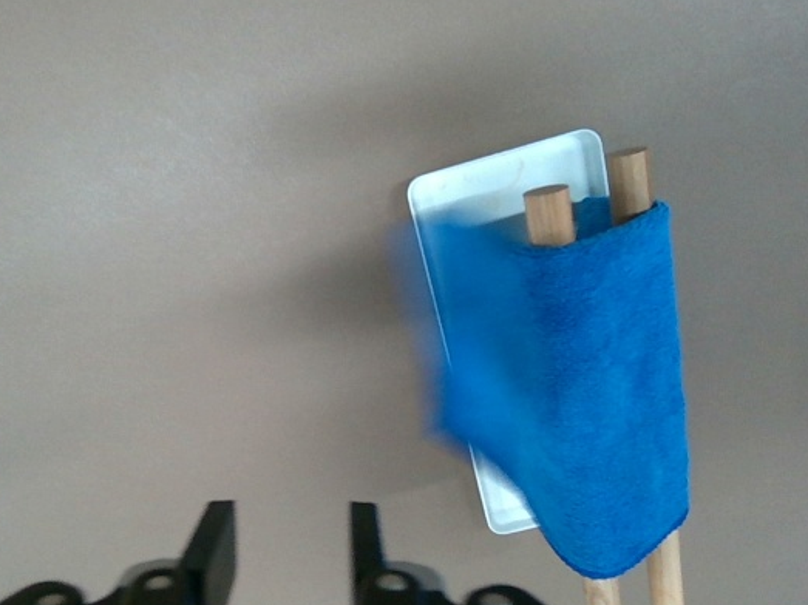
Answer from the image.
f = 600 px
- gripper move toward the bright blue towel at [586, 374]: Right 108 mm, then up 42 mm, then forward 66 mm.
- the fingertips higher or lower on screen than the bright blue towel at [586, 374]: Lower.
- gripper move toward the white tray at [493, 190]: Right 102 mm, then up 127 mm, then forward 179 mm.
